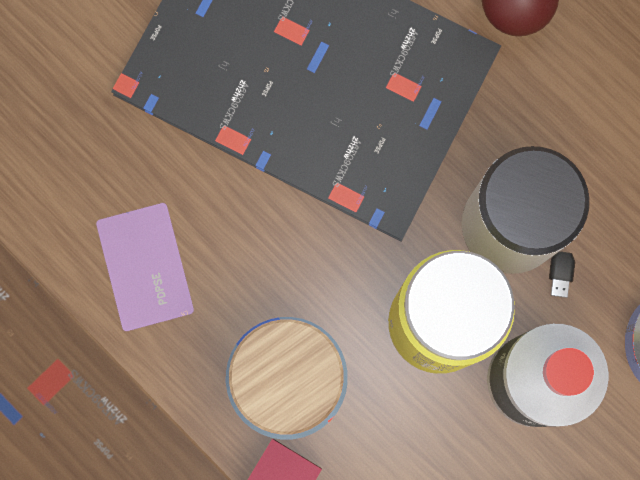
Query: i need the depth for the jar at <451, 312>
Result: 0.824 meters
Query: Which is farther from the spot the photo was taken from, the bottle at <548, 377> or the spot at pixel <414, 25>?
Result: the spot at pixel <414, 25>
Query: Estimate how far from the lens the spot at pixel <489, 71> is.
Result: 0.994 meters
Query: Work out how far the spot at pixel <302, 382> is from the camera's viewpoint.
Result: 0.856 meters
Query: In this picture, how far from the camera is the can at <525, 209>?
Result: 0.867 meters
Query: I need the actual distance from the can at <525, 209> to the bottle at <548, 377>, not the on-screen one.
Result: 0.116 meters
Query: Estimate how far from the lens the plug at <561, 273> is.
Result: 0.962 meters
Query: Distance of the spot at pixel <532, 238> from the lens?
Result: 0.864 meters
